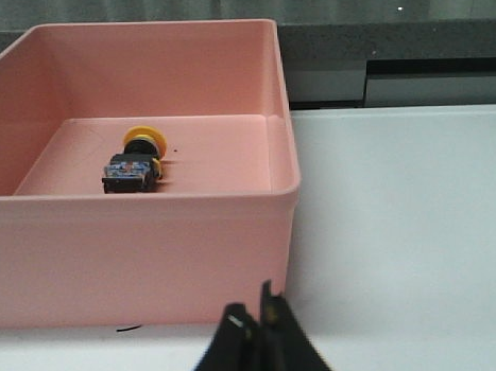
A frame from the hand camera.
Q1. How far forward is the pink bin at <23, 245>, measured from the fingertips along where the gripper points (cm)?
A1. 15 cm

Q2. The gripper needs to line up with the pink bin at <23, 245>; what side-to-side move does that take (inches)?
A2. 5 in left

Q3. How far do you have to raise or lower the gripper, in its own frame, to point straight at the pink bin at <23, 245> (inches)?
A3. 2 in down

